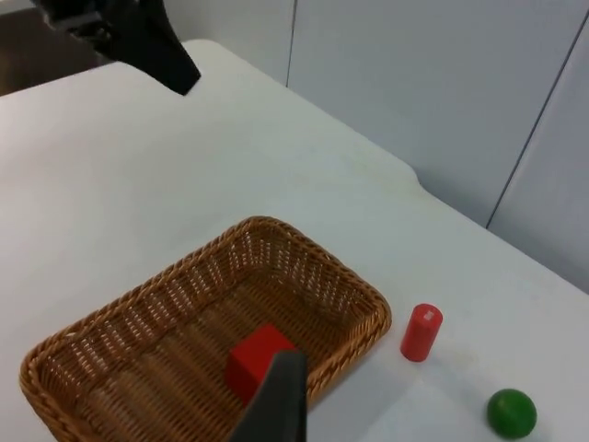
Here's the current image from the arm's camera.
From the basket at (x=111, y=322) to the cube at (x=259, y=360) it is fourteen centimetres.
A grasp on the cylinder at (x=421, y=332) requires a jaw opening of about three centimetres.
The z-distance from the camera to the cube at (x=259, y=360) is forty-eight centimetres.
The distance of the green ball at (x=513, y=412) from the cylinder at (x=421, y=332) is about eleven centimetres.
